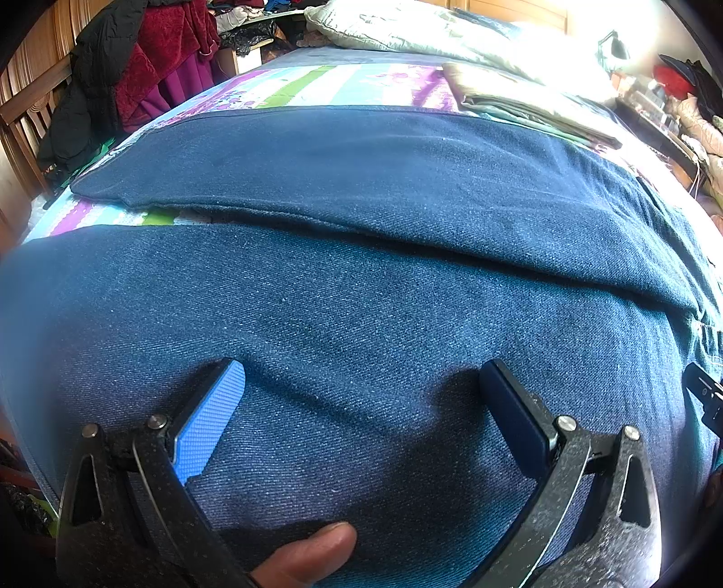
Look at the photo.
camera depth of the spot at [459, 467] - 78 mm.
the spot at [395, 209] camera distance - 128 mm.
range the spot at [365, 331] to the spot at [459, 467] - 63 mm.
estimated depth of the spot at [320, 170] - 159 mm.
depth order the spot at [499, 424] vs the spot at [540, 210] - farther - The spot at [540, 210].
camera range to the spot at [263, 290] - 120 mm.
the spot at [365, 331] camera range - 107 mm.
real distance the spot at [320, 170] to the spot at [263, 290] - 86 mm.
